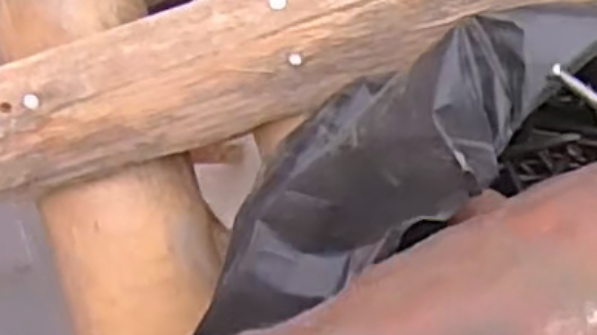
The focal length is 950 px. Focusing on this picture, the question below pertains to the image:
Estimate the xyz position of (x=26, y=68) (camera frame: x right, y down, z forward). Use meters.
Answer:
(-0.106, -0.039, 0.390)

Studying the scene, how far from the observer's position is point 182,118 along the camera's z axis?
0.40m

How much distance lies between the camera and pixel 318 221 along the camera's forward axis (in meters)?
0.32

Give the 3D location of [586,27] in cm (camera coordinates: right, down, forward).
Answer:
(9.0, -4.4, 28.6)

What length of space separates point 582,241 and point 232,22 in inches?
7.11

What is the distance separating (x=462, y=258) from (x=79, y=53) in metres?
0.20

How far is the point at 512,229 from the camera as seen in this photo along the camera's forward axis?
255 millimetres

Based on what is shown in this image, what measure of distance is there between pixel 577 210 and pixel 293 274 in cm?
10.3

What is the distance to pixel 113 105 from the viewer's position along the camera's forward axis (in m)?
0.39

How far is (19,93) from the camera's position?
1.281ft

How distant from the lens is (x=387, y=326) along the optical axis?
0.760ft

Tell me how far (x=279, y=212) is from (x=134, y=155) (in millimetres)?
107

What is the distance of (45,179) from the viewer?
40.9 centimetres

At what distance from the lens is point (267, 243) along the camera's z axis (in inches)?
12.72

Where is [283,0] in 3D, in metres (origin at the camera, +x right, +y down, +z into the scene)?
(-0.006, -0.066, 0.377)

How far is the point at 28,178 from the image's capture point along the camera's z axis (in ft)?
1.33

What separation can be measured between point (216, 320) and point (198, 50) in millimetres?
110

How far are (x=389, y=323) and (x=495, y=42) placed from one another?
10.3cm
